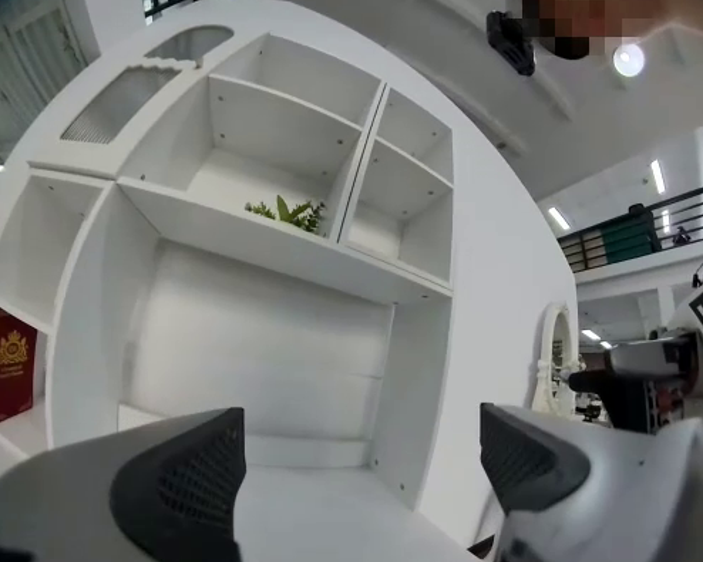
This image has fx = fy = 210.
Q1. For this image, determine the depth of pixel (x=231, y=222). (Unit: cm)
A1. 33.5 cm.

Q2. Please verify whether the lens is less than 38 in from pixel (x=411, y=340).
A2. Yes.

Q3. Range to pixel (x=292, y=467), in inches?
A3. 16.9 in.

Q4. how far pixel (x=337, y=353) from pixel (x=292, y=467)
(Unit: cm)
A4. 34.0 cm.

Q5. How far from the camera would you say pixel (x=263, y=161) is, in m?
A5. 0.593 m.

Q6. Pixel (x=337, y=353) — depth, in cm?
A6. 59.3 cm.

